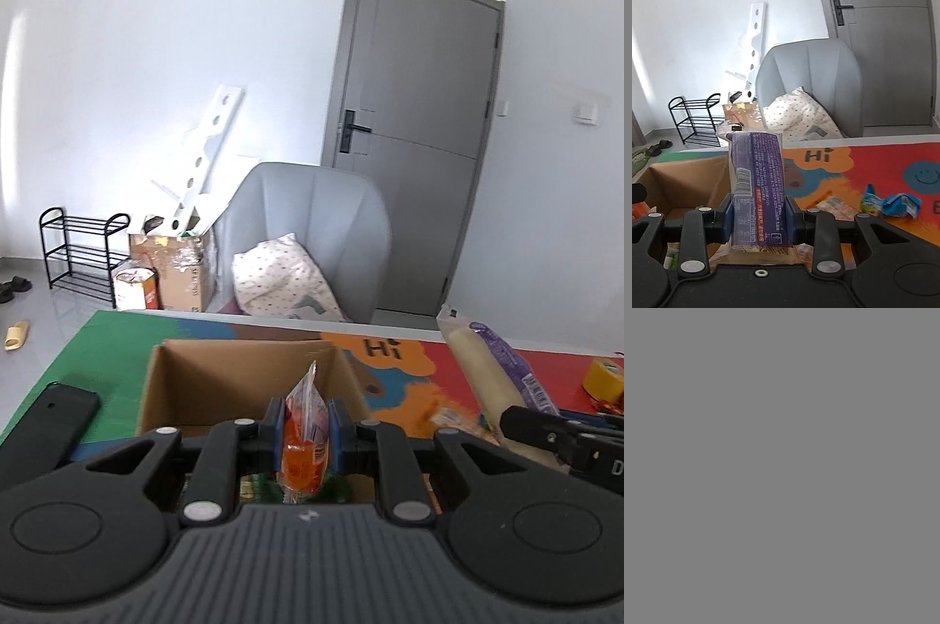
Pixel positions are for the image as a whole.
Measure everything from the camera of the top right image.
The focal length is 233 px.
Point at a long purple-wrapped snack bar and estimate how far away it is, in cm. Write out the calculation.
Position in the image: (758, 184)
Edge pixels: (731, 190), (783, 188)
Apparent size = sqrt((783 - 731)^2 + (190 - 188)^2) = 52 px
Actual size: about 3.0 cm
Depth = focal length * actual size / apparent size = 233 * 3.0 / 52 = 13.4 cm
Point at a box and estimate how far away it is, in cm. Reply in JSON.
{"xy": [680, 181], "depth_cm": 36.7}
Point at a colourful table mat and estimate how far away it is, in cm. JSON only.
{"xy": [894, 156], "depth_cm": 38.6}
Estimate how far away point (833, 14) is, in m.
1.505
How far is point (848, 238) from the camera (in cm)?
8.4
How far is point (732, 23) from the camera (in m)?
1.808
